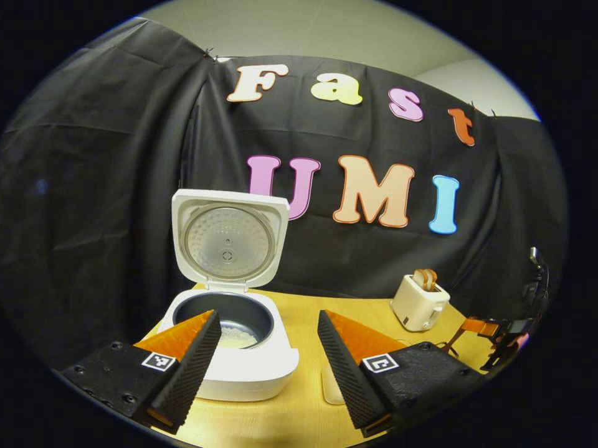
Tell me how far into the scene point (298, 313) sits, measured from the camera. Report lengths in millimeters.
584

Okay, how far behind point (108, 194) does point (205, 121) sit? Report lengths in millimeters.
330

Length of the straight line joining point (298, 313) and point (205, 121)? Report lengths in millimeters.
958

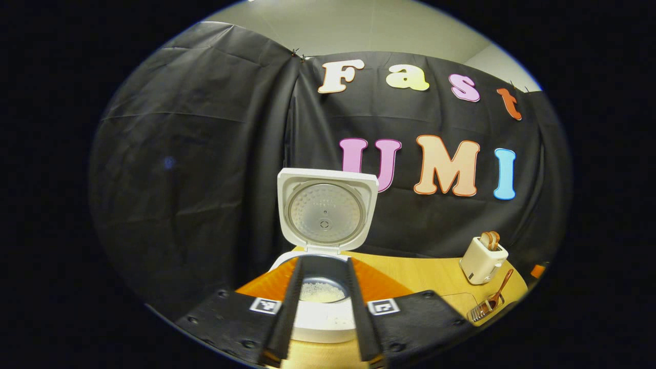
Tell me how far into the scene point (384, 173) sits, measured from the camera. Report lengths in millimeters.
715

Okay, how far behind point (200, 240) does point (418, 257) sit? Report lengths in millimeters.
218

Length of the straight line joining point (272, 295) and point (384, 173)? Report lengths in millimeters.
720

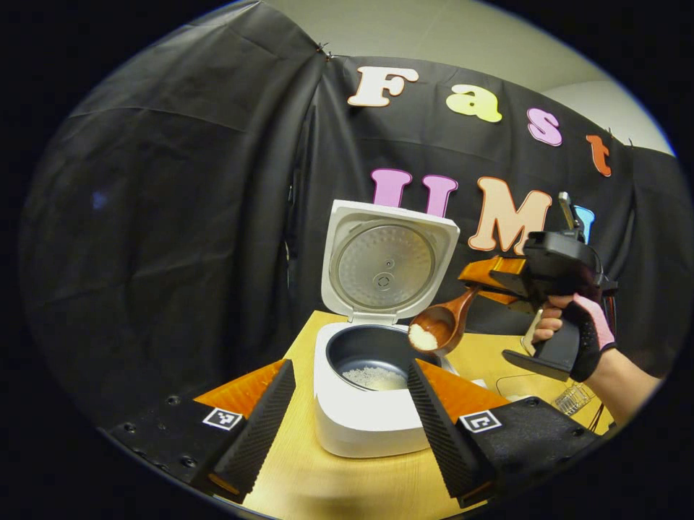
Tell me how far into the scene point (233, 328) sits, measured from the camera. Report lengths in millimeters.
645

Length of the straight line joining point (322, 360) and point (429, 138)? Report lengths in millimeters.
853

